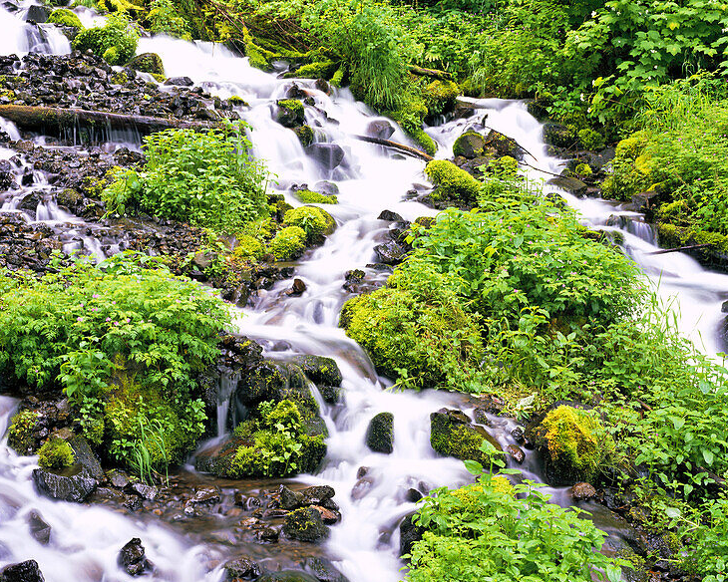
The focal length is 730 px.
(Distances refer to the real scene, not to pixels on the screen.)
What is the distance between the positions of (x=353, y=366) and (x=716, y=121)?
7.65 m

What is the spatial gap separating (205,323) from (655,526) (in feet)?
13.8

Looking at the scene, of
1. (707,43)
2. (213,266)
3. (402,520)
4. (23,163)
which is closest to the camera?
(402,520)

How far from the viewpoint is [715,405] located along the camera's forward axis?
22.2 feet

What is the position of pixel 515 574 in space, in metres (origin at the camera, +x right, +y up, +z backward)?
(0.92, -1.72, -4.35)

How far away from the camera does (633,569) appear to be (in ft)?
17.5

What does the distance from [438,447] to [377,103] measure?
939 centimetres

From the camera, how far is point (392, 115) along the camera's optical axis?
14371 mm

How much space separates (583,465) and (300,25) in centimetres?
1282

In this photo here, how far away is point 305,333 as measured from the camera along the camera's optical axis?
8065 mm

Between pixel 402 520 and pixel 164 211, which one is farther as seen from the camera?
pixel 164 211

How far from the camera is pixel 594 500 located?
6.06 metres

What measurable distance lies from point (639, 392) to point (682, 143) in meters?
5.48

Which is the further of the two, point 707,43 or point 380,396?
point 707,43

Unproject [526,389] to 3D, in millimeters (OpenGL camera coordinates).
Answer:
(1637, -999, -7386)

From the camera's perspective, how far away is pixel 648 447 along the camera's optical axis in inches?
249

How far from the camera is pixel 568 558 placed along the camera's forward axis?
456 centimetres

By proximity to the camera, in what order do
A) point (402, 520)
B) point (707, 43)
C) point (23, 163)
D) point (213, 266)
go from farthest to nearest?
point (707, 43), point (23, 163), point (213, 266), point (402, 520)

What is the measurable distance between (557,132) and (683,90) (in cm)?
223

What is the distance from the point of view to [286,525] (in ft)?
18.3

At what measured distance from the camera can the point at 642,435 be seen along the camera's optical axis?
21.8 feet

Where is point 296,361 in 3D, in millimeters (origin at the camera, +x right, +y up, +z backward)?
(-663, -696, -7174)
